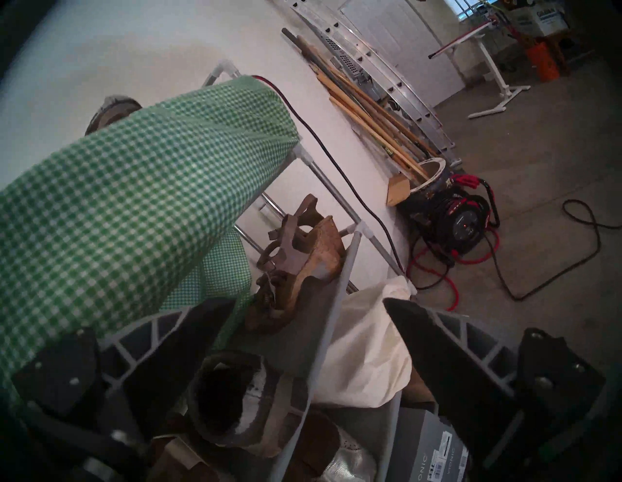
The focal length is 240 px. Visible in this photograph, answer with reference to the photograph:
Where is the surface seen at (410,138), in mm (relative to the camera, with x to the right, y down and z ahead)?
(713, -709, 1584)

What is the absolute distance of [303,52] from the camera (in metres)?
1.37

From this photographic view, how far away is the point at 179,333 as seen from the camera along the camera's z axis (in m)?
0.08

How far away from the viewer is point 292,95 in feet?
3.53

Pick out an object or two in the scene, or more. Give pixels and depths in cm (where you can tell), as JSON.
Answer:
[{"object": "cord reel", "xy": [464, 226]}, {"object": "aluminium ladder", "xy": [377, 63], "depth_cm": 149.8}]

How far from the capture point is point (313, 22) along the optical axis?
1.43m

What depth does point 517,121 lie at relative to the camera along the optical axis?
1554mm

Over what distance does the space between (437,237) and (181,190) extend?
1132 millimetres

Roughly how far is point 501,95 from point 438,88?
4.624ft

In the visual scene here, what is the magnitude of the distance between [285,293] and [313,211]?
0.515 feet

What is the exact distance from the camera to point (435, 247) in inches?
46.09

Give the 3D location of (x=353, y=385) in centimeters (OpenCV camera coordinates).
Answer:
(6.4, 21.2, 32.5)

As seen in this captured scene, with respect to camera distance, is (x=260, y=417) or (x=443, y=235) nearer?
(x=260, y=417)

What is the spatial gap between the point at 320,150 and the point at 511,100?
2214 mm

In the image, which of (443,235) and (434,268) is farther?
(434,268)

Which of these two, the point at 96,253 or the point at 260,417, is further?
the point at 260,417

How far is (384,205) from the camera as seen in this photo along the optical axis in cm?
135.5

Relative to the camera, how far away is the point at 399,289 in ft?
1.28
